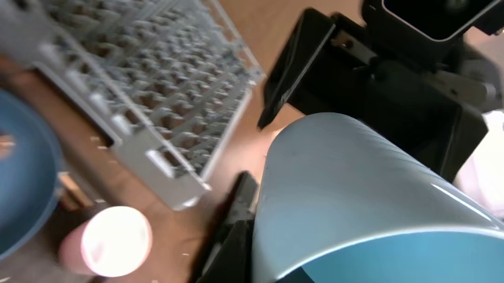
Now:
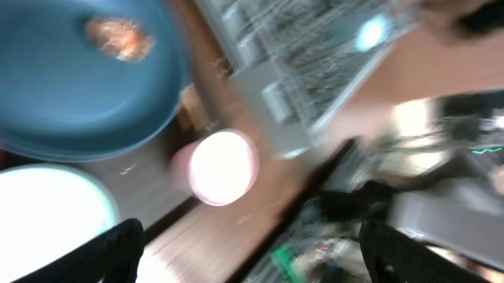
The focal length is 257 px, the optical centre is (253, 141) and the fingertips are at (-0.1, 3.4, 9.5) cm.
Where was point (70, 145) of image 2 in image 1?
out of view
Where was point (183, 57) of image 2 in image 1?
[53, 143]
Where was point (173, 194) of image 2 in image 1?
[73, 280]
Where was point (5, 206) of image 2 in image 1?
out of view
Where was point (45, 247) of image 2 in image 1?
out of view
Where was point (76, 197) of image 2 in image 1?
out of view
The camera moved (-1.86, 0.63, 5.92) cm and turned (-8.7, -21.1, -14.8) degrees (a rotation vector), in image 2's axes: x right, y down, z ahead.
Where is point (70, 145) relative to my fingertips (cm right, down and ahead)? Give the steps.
Match in image 1: out of view, so can't triangulate
Depth: about 23.7 cm
Right of the camera: about -17.1 cm
Down from the camera: about 0.4 cm
Offset = (right, down, depth) - fingertips = (-17.1, 0.4, 23.7) - (-0.1, 3.4, 9.5) = (-17.0, -3.0, 14.2) cm
If I closed now, would that point be between the fingertips? no
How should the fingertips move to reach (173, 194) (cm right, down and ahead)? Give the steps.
Match in image 1: (73, 280)
Lens distortion: small
Without the rotation = (73, 280) rotated by (8.7, 21.1, 14.8) degrees = (176, 187)
Parallax in y = 187 - 194 = -7 px, too small to triangulate
Depth: about 32.4 cm
Right of the camera = (x - centre x) * depth / focal length = (173 - 253) * 32.4 / 257 = -10.1 cm
Down from the camera = (y - centre y) * depth / focal length = (194 - 141) * 32.4 / 257 = 6.7 cm
Offset = (right, down, depth) - fingertips = (-10.1, 6.7, 32.4) - (-0.1, 3.4, 9.5) = (-10.0, 3.3, 22.9) cm
If I closed now, would that point be between the fingertips? no
